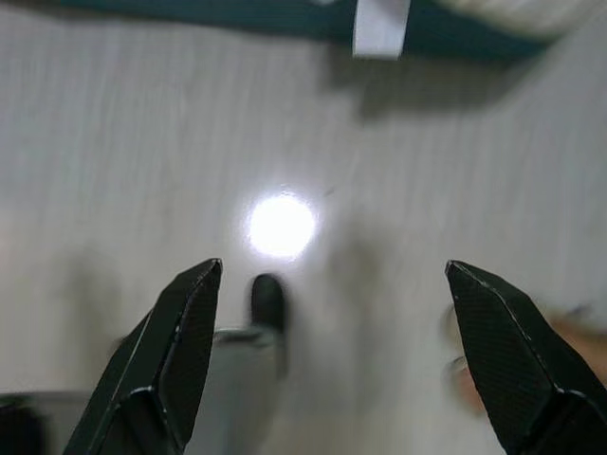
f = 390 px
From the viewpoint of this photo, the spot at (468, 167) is 66.1 centimeters away.
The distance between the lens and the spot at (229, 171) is 66.7 centimeters.
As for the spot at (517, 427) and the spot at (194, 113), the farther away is the spot at (194, 113).
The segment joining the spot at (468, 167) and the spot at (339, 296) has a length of 31.4 centimeters.
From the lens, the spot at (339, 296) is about 65.8 centimeters away.
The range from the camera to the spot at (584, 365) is 7.0 centimeters.
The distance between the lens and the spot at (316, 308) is 65.7 centimeters.
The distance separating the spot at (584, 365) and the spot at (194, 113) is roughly 68.4 centimeters.
